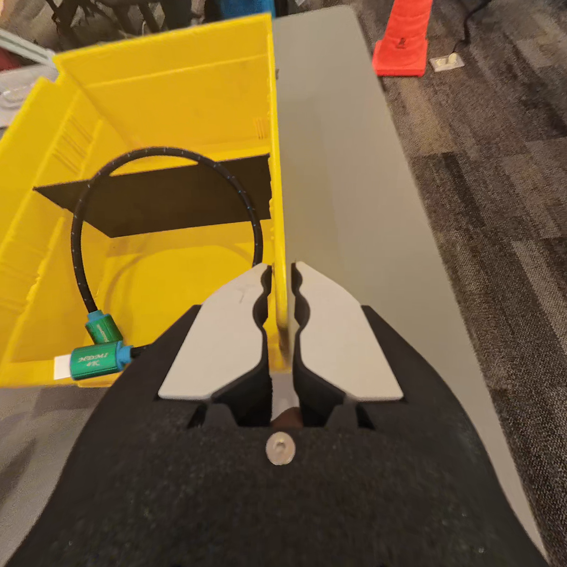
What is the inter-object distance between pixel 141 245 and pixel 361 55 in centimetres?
40.1

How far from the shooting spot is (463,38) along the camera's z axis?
1.410 metres

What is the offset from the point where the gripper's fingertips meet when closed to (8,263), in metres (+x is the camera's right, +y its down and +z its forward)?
(-0.201, -0.004, 0.030)

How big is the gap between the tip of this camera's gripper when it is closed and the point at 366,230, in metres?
0.127

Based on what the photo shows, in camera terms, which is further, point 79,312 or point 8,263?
point 79,312

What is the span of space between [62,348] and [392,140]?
38.6 cm

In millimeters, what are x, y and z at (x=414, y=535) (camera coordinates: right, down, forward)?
(21, 41, 39)

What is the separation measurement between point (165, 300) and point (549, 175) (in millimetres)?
1512

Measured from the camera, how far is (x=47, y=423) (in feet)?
0.642

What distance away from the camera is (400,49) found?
1283 millimetres

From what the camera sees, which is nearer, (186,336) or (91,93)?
(186,336)

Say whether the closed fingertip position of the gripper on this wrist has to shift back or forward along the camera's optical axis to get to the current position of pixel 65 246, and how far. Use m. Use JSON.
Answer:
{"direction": "forward", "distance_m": 0.069}

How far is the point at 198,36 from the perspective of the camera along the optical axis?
0.218 meters

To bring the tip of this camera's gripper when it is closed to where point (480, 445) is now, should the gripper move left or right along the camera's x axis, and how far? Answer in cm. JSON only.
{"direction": "right", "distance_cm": 4.5}

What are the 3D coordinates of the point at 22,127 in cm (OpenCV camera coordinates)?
(-21.2, -12.7, 19.4)

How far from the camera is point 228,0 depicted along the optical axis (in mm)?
1404

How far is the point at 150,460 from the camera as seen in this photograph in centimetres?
4.7

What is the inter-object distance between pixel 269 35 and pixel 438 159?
1.201 metres

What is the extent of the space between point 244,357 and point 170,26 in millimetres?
2390

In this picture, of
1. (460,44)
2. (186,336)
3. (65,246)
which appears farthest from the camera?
(460,44)

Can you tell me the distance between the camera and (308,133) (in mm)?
294

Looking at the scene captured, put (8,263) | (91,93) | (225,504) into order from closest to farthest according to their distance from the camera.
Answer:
(225,504), (8,263), (91,93)

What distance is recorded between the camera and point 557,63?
4.054 ft

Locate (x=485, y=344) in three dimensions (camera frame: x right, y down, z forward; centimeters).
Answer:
(66.3, 20.1, 78.3)

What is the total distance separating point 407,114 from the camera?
1.231 metres

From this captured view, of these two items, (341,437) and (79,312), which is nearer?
(341,437)

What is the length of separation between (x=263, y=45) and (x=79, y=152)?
0.207 m
